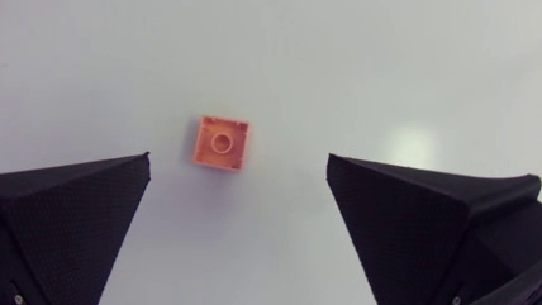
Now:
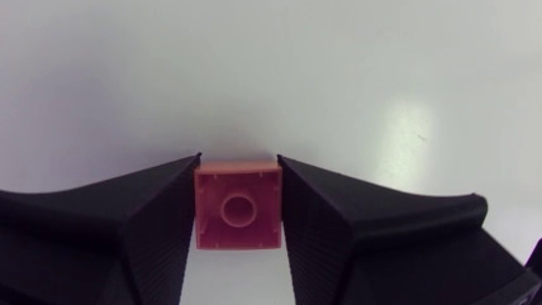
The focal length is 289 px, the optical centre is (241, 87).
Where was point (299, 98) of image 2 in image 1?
[257, 88]
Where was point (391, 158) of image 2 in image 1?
[322, 123]
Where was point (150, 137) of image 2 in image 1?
[169, 117]
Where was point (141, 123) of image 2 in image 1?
[164, 109]
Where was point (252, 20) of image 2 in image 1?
[228, 46]
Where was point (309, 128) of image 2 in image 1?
[264, 105]
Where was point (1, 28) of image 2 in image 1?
[62, 56]
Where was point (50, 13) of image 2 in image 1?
[101, 46]
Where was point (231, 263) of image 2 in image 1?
[219, 197]
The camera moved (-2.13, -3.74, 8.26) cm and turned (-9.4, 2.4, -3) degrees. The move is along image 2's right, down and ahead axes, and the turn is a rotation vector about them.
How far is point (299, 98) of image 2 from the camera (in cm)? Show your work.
In image 1: (257, 88)
Lens distortion: small
Without the rotation = (257, 88) rotated by (9.4, -2.4, 3) degrees = (246, 41)
Disparity in y = 41 − 98 = -57 px
Pixels from centre = 41 − 87 = -46 px
Depth = (focal length × move down − pixels from centre × move ahead) ÷ disparity = (289 × (-3.74) − (-46) × 8.26) ÷ (-57) = (-1080.86 − (-379.96)) ÷ (-57) = -700.9 ÷ (-57) = 12.3 cm
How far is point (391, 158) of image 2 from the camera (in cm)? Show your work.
In image 1: (322, 123)
Lens distortion: too large to triangulate
Estimated depth ≈ 11.6 cm
